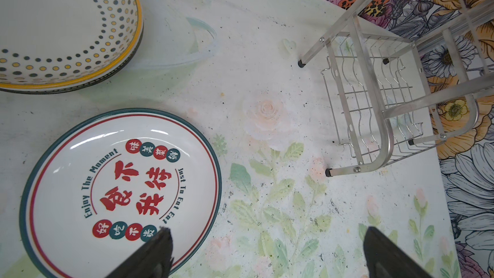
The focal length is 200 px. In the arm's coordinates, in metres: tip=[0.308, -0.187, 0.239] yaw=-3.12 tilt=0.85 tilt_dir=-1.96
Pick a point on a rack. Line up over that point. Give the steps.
Rack: pixel (386, 139)
Spot straight below the gripper: (207, 210)
Offset right in the image ≈ 0.219 m
Offset up in the image ≈ 0.087 m
Image right, in the arm's axes = (cos(yaw), sin(yaw)) = (cos(-3.12), sin(-3.12)) = (-1.000, -0.022)
Image up, in the arm's axes = (-sin(yaw), cos(yaw)) = (0.022, -1.000)
Move = offset right · image right + offset up · image up = 0.219 · (-1.000, -0.022) + 0.087 · (0.022, -1.000) = (-0.217, -0.092) m
Goal = tip + move = (0.308, -0.187) + (-0.217, -0.092) = (0.091, -0.279) m
Length of the move = √((-0.217)² + (-0.092)²) = 0.236 m
Lined up before the move (within 0.02 m)? 0.236 ≥ 0.02, so no
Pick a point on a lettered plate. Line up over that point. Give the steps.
Lettered plate: pixel (119, 190)
Spot straight below the gripper: (207, 210)
Offset right in the image ≈ -0.106 m
Offset up in the image ≈ 0.024 m
Image right, in the arm's axes = (cos(yaw), sin(yaw)) = (cos(-3.12), sin(-3.12)) = (-1.000, -0.022)
Image up, in the arm's axes = (-sin(yaw), cos(yaw)) = (0.022, -1.000)
Move = offset right · image right + offset up · image up = -0.106 · (-1.000, -0.022) + 0.024 · (0.022, -1.000) = (0.107, -0.022) m
Goal = tip + move = (0.308, -0.187) + (0.107, -0.022) = (0.415, -0.209) m
Length of the move = √(0.107² + (-0.022)²) = 0.109 m
Lined up before the move (within 0.02 m)? 0.109 ≥ 0.02, so no
